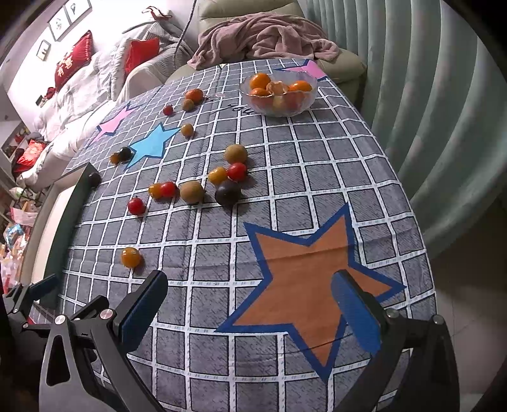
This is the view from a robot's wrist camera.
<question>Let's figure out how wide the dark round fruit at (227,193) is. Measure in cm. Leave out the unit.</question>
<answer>2.7</answer>
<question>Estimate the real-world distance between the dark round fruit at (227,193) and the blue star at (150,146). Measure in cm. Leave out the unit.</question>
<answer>21.6</answer>
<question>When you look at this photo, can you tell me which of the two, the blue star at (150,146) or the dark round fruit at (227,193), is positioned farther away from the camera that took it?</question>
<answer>blue star</answer>
